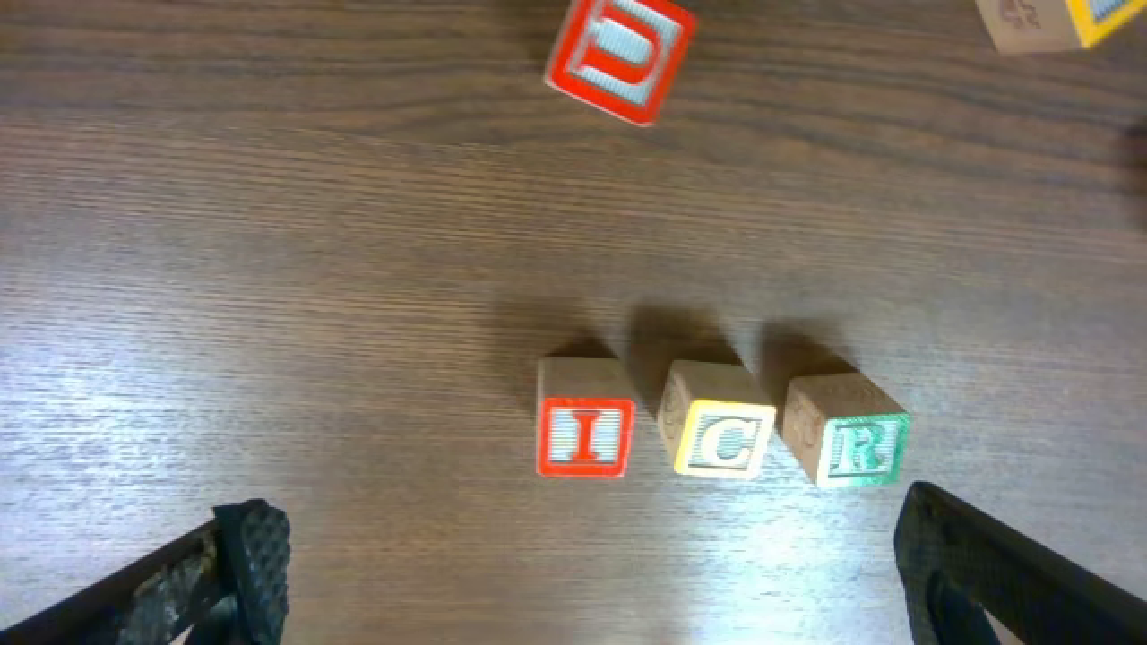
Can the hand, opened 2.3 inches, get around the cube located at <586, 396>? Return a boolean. True
